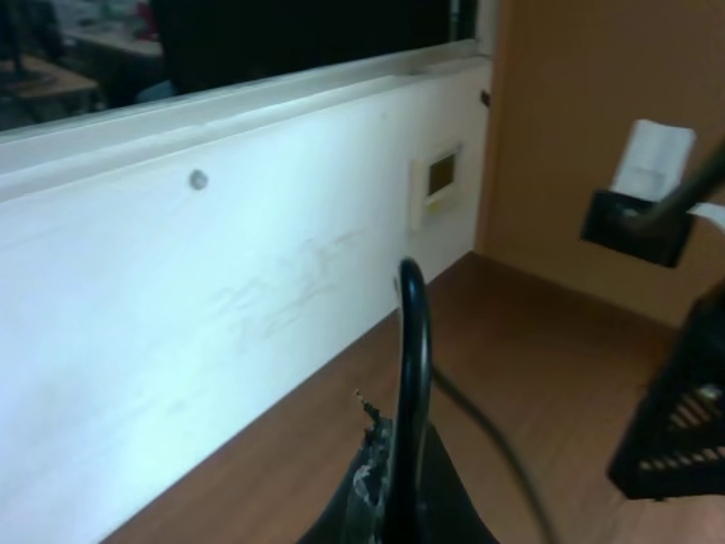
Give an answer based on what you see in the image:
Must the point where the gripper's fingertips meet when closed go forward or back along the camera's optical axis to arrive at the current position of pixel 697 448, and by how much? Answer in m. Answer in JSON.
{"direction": "forward", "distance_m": 0.073}

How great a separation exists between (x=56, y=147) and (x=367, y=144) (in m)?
0.338

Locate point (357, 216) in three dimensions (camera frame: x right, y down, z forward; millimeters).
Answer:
(-6, -73, 658)

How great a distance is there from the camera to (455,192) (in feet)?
2.752

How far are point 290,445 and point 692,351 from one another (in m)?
0.526

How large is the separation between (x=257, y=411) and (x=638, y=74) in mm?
709

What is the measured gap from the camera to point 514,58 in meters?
0.787

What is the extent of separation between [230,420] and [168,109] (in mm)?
359

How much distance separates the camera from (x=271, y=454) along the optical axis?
600mm

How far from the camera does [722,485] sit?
16.4cm

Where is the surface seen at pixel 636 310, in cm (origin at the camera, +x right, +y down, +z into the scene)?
(47.8, 6.7, 81.0)

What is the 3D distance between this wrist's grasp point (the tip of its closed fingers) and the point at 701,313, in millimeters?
129

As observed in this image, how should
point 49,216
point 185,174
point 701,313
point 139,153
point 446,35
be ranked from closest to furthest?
point 701,313, point 49,216, point 139,153, point 185,174, point 446,35

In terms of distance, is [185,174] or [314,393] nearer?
[185,174]

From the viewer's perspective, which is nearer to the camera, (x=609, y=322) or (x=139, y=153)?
(x=139, y=153)

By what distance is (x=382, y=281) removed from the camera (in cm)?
76.6

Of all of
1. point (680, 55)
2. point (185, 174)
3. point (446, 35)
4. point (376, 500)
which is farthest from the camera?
point (446, 35)

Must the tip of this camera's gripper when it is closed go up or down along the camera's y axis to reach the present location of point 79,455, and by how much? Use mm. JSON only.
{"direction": "down", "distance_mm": 132}

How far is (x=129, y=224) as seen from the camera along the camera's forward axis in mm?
428

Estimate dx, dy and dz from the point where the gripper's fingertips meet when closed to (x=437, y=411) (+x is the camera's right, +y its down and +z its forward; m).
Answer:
(0.091, 0.151, 0.548)

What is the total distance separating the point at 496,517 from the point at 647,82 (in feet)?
2.045

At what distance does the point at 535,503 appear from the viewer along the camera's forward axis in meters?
0.527

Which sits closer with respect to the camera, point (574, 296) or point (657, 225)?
point (657, 225)

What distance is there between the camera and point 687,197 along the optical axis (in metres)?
0.161

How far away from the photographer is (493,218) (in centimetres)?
93.3

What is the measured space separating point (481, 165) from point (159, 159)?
1.966 feet

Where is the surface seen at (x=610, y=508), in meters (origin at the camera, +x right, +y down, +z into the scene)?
(0.276, 0.264, 0.518)
